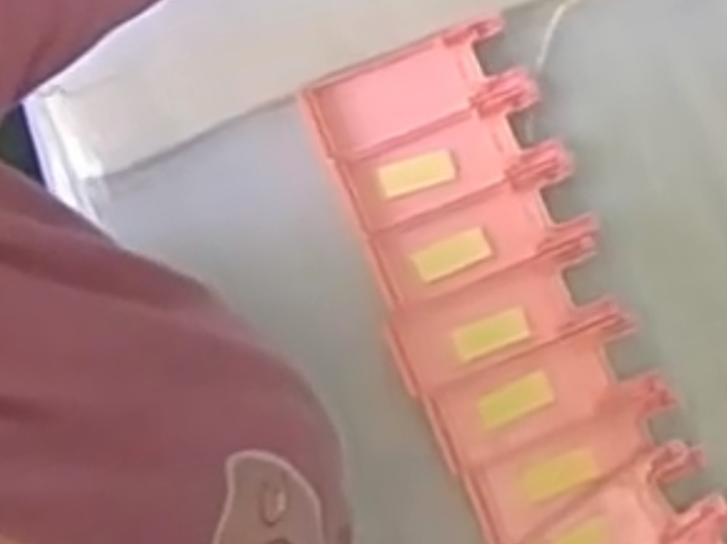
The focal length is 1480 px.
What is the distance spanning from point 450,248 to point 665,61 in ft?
0.450

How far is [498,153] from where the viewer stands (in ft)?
2.274

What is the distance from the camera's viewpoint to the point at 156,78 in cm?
70.7

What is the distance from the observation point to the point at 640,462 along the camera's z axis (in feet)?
2.148

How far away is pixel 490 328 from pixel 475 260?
0.033 m

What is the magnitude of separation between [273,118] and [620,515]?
245 mm

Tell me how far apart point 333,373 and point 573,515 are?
0.410ft

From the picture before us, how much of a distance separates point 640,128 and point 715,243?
6.5 cm

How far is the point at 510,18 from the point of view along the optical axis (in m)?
0.701

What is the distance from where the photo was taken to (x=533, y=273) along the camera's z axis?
0.681 meters

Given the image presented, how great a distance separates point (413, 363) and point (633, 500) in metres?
0.116

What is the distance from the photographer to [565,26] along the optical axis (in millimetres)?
699

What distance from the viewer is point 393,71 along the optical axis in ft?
2.308

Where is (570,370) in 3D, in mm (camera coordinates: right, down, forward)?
(95, 45, 676)

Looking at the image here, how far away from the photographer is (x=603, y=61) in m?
0.696

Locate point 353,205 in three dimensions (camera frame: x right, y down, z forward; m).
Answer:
(-0.005, -0.031, 0.695)

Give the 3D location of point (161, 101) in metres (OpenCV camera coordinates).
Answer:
(-0.095, -0.081, 0.706)

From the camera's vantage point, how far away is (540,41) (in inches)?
27.49
